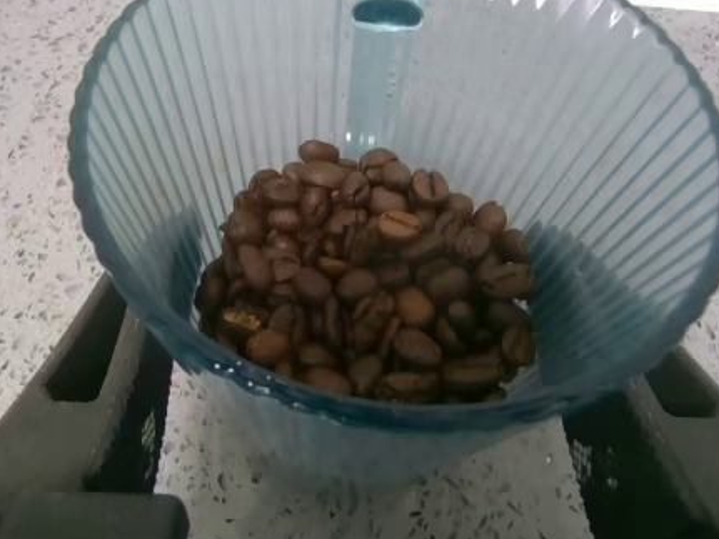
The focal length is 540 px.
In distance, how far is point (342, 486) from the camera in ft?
0.482

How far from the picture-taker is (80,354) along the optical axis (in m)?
0.083

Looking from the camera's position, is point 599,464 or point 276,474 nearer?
point 599,464

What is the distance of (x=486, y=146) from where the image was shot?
0.142 meters

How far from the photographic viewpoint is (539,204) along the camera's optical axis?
133mm

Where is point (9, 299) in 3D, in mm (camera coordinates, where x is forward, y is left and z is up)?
(165, 113, -10)

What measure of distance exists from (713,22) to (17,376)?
1.103ft

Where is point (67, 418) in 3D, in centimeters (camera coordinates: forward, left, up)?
(7.3, 4.1, -2.1)

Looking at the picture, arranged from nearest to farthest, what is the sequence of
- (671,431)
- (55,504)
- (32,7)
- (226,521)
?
(55,504), (671,431), (226,521), (32,7)

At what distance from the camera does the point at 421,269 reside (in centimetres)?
12.2

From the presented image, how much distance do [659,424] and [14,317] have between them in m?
0.173

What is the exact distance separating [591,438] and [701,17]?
0.268 meters

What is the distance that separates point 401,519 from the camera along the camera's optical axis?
0.146 m

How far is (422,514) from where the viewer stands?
0.147m

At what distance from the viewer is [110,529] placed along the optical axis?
5.9 cm

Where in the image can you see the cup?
[384,176]

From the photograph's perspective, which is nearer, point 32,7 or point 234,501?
point 234,501

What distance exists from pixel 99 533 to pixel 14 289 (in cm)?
13.9
